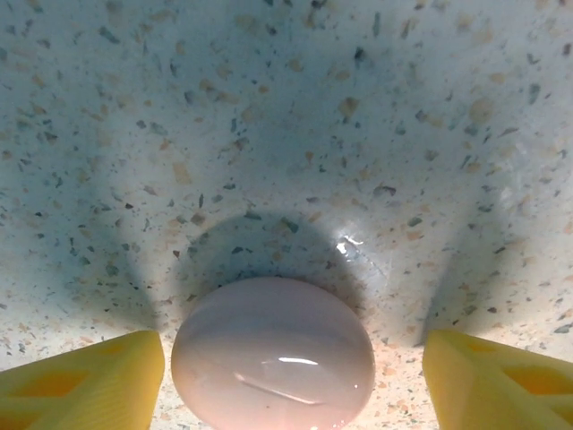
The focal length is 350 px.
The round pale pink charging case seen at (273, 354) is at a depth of 7 cm.
